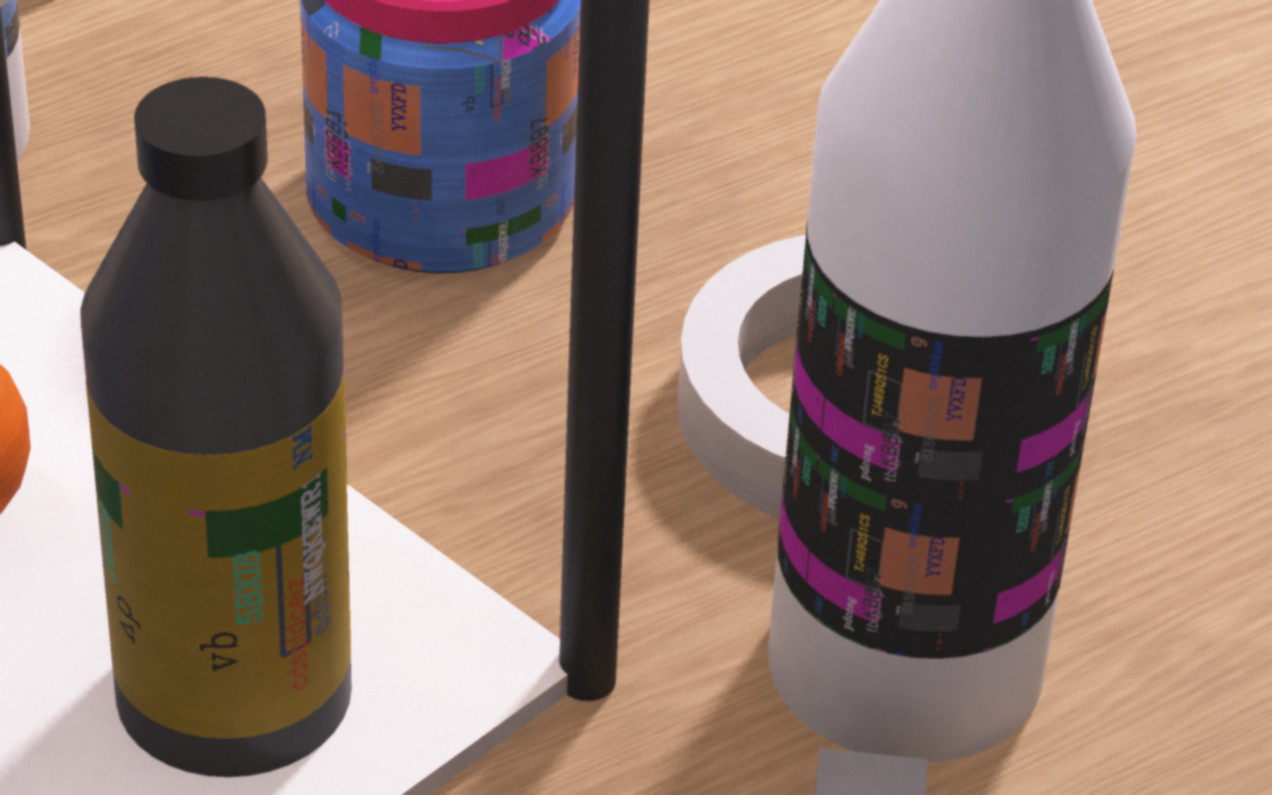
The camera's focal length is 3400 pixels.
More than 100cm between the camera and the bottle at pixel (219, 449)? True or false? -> False.
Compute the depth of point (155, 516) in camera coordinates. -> 82.2cm.
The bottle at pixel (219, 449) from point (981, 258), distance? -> 18.5cm.
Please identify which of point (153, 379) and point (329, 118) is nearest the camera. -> Point (153, 379).
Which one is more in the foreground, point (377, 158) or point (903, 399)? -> Point (903, 399).
